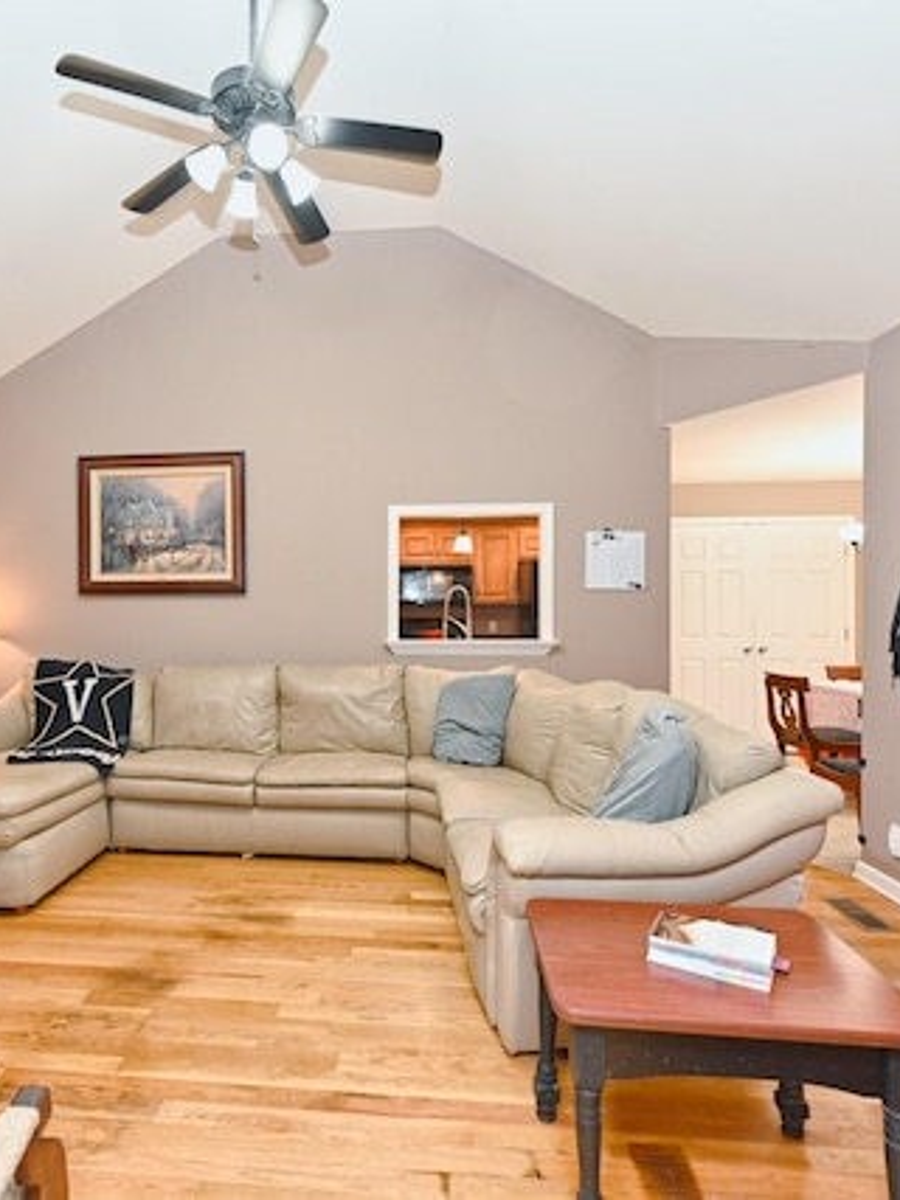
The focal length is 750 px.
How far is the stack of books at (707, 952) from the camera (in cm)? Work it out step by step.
Opposite edges: (648, 932), (784, 963)
Physical span ≈ 30.4 cm
Apparent span = √((784 − 648)² + (963 − 932)²) = 139 px
Depth = focal length × physical span ÷ apparent span = 750 × 30.4 ÷ 139 = 164.0 cm
